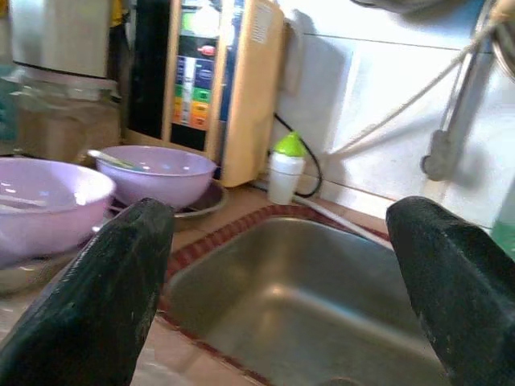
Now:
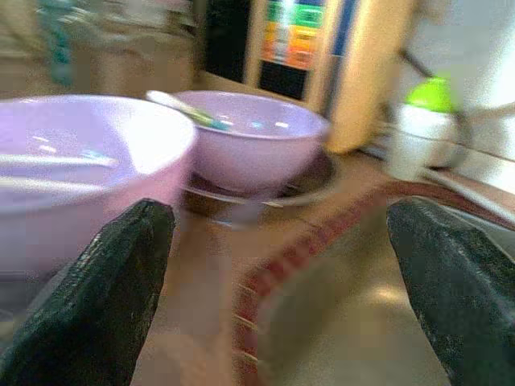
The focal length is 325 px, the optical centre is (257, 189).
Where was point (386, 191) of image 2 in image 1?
[266, 212]
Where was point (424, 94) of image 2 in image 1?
[283, 145]
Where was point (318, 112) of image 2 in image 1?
[213, 158]
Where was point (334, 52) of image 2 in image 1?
[221, 119]
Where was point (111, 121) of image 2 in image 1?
[62, 167]
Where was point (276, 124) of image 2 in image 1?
[181, 167]
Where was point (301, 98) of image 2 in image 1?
[202, 149]
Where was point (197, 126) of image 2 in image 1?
[122, 169]
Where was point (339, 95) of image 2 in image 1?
[227, 146]
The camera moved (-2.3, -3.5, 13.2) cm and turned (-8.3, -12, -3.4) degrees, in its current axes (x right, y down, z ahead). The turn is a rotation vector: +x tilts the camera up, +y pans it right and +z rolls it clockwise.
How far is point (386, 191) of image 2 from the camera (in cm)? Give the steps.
Same point in image 1: (266, 212)
Lens distortion: small
With the camera's turn undone = (266, 212) rotated by (8.3, 12, 3.4) degrees = (336, 167)
Shift in x = 336 − 386 = -50 px
Pixels from centre = 336 − 257 = 79 px
Depth = (focal length × move right − pixels from centre × move ahead) / shift = (325 × (-2.3) − 79 × 13.2) / (-50) = (-747.5 − 1042.8) / (-50) = -1790.3 / (-50) = 35.8 cm
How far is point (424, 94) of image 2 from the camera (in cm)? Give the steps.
Same point in image 1: (283, 145)
Lens distortion: small
With the camera's turn undone = (283, 145) rotated by (8.3, 12, 3.4) degrees = (360, 97)
Shift in x = 360 − 424 = -64 px
Pixels from centre = 360 − 257 = 103 px
Depth = (focal length × move right − pixels from centre × move ahead) / shift = (325 × (-2.3) − 103 × 13.2) / (-64) = (-747.5 − 1359.6) / (-64) = -2107.1 / (-64) = 32.9 cm
